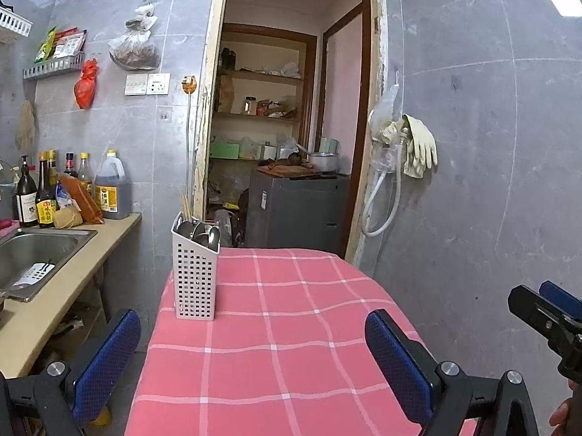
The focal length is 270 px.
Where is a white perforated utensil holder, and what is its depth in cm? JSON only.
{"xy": [195, 261], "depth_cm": 42.0}
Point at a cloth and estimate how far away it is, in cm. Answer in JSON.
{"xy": [273, 398], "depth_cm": 29.5}
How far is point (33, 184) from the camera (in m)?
0.722
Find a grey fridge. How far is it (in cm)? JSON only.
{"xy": [295, 214], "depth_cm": 148.4}
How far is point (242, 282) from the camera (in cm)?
60.3
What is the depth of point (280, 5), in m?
1.715
